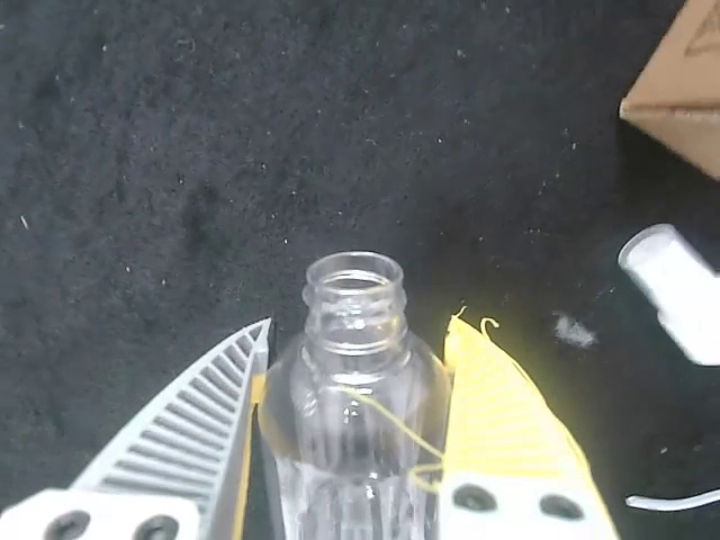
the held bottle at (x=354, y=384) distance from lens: 11 centimetres
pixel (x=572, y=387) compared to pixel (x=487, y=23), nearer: Pixel (x=487, y=23)
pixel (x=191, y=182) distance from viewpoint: 15 centimetres
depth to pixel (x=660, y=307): 16 centimetres
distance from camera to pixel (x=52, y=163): 15 centimetres
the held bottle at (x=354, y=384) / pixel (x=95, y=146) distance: 11 centimetres
